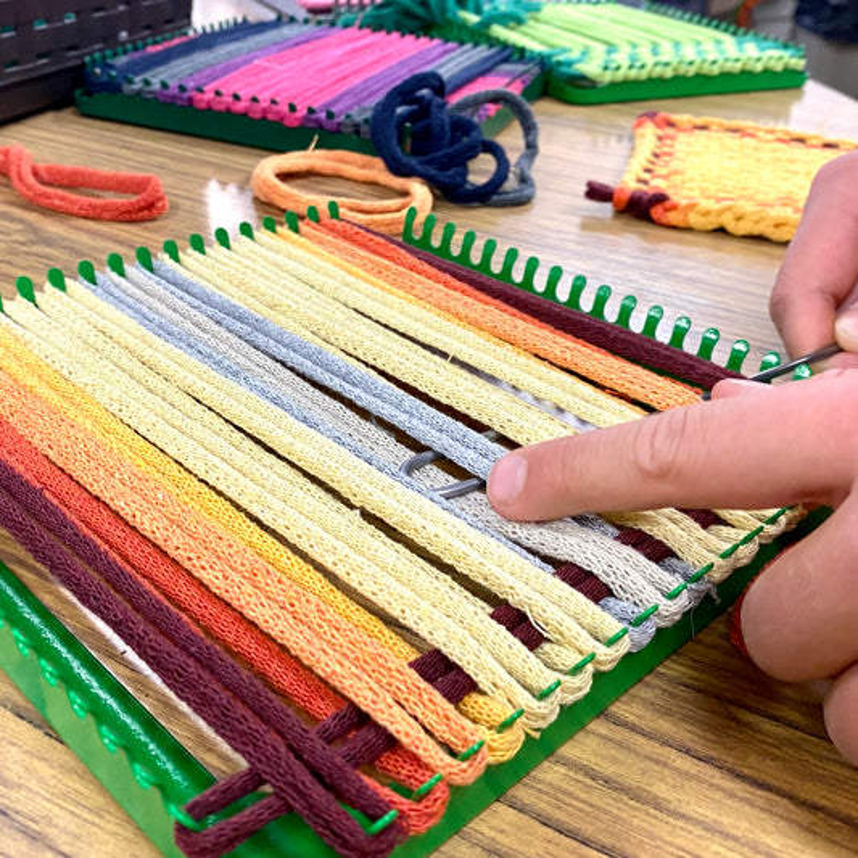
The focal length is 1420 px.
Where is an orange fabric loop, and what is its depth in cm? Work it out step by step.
Pixel: (343, 169)
Endpoints: (253, 171), (430, 205)
Span in pixels = √((430 - 253)² + (205 - 171)²) = 180 px
Real span ≈ 6.3 cm
Distance from the camera = focal length × real span / span in pixels = 1420 × 6.3 / 180 = 49.7 cm
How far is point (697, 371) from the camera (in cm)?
38.2
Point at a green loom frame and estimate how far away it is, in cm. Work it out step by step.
Pixel: (248, 124)
Endpoints: (74, 102), (535, 99)
Span in pixels = √((535 - 74)² + (102 - 99)²) = 461 px
Real span ≈ 17.7 cm
Distance from the camera = focal length × real span / span in pixels = 1420 × 17.7 / 461 = 54.5 cm
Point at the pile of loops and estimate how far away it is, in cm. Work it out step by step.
Pixel: (451, 140)
Endpoints: (375, 107), (532, 176)
Span in pixels = √((532 - 375)² + (176 - 107)²) = 171 px
Real span ≈ 6.1 cm
Distance from the camera = focal length × real span / span in pixels = 1420 × 6.1 / 171 = 50.7 cm
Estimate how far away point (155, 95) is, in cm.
54.2
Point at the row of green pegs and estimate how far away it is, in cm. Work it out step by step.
Pixel: (572, 290)
Endpoints: (408, 229), (775, 364)
Span in pixels = √((775 - 408)² + (364 - 229)²) = 391 px
Real span ≈ 11.9 cm
Distance from the camera = focal length × real span / span in pixels = 1420 × 11.9 / 391 = 43.2 cm
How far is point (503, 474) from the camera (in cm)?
33.3
